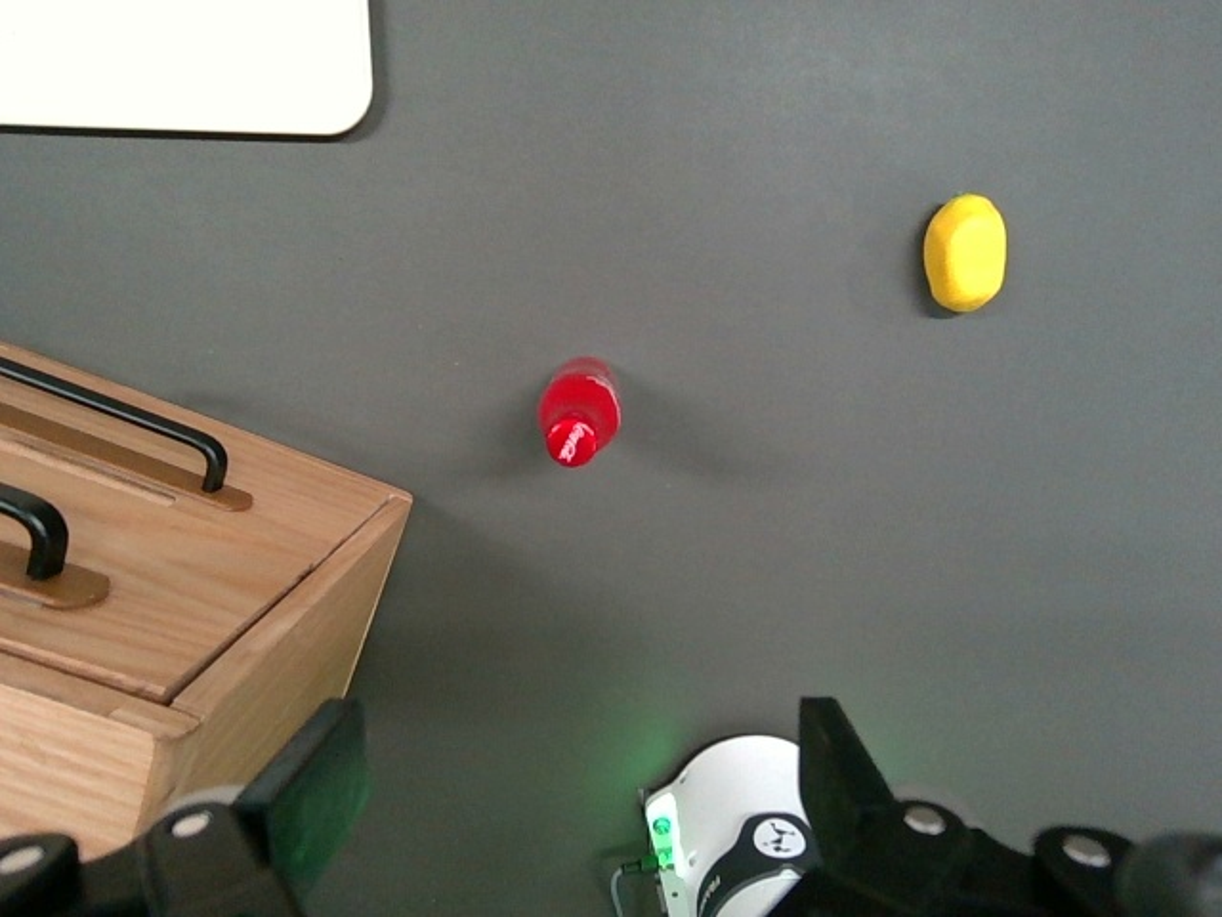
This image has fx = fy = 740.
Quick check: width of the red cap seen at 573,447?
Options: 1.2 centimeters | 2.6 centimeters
2.6 centimeters
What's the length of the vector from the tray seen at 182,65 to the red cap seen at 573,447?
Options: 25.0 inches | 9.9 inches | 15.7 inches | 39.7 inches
15.7 inches
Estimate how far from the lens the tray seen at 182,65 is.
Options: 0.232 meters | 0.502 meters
0.502 meters
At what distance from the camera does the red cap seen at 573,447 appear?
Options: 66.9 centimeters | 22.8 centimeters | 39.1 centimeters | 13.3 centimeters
39.1 centimeters
